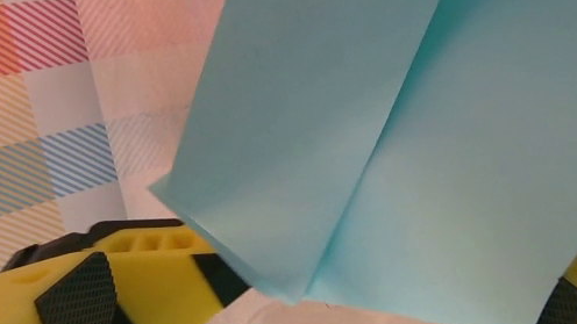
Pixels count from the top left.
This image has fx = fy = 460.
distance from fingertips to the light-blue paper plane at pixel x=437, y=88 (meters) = 0.045
